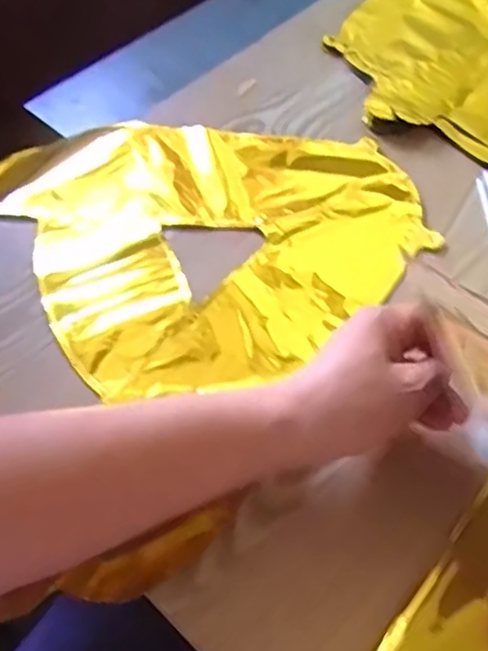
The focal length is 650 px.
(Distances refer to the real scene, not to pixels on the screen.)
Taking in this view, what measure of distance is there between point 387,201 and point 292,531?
0.881 ft

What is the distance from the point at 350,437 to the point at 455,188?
10.85 inches

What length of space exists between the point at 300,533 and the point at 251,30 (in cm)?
54.7

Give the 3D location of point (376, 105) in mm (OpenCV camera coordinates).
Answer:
(114, -188, 559)

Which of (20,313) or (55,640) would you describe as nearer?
(20,313)

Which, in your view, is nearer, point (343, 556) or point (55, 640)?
point (343, 556)

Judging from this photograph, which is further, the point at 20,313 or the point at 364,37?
the point at 364,37

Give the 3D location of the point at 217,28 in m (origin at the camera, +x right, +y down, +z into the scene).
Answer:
(-0.026, -0.305, 0.681)

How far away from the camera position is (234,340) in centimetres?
43.9

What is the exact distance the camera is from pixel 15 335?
441 millimetres

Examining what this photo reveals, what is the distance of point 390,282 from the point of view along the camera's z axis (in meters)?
0.462

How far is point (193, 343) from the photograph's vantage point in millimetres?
436

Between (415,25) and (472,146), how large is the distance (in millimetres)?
165

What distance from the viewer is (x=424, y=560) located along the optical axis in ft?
1.159

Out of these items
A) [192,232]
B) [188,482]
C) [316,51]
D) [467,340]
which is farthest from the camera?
[316,51]

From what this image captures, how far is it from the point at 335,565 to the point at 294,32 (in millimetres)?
494

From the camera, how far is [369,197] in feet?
1.670

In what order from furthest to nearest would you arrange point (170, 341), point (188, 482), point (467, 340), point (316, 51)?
point (316, 51) > point (170, 341) > point (467, 340) > point (188, 482)

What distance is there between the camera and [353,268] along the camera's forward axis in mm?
468

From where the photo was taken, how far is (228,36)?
68.7cm

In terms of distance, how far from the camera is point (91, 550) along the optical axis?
0.309 metres

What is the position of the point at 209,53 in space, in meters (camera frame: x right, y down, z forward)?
(-0.035, -0.279, 0.680)

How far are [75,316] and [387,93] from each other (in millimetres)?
329
